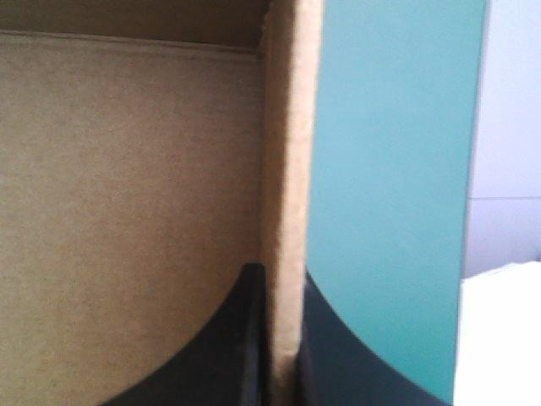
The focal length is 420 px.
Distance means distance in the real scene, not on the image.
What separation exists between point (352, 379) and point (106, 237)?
122 millimetres

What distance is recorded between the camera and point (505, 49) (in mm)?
575

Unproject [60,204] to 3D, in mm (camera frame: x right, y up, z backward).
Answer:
(-80, -8, -161)

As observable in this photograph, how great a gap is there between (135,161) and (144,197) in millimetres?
14

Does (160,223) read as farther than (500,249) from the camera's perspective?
No

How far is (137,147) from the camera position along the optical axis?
160mm

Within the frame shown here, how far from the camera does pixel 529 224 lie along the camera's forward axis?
59.5 centimetres

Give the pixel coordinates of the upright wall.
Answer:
(283, 169)

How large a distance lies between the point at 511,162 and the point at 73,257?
59.2 centimetres

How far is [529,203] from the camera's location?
59.4 cm

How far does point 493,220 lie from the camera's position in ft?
1.909

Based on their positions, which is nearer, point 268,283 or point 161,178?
point 268,283

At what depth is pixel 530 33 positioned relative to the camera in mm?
584

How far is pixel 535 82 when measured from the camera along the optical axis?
588 millimetres

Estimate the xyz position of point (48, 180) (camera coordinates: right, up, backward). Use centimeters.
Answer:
(-8.4, 0.1, -16.0)

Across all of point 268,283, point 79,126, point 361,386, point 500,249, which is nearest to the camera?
point 361,386

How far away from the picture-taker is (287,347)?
7.9cm
